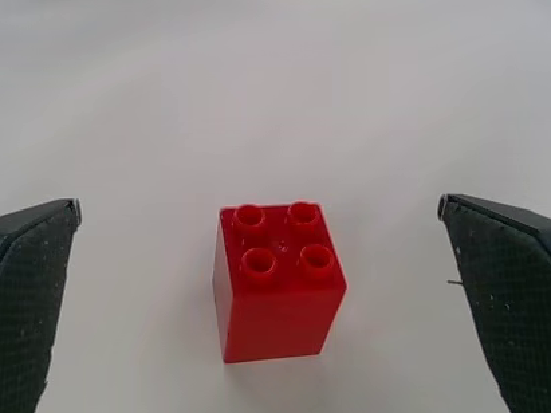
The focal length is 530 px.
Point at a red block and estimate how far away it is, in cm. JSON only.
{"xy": [278, 282], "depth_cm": 14.3}
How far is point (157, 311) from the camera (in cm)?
17.3
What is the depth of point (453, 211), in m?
0.10
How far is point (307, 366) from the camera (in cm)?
16.3
